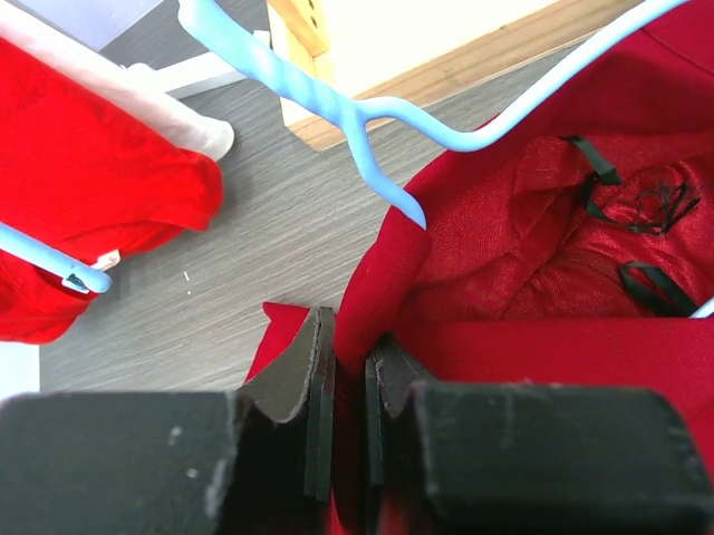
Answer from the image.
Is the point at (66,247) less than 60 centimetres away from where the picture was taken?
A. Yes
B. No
A
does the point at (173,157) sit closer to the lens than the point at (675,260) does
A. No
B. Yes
A
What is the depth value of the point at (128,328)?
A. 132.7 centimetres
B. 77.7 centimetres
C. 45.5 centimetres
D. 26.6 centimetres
C
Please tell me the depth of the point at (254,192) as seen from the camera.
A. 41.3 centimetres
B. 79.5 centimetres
A
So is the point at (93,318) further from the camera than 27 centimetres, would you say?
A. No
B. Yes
B
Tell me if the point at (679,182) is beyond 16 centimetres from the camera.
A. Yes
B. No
A
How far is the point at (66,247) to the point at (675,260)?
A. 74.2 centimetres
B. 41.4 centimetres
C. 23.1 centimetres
B
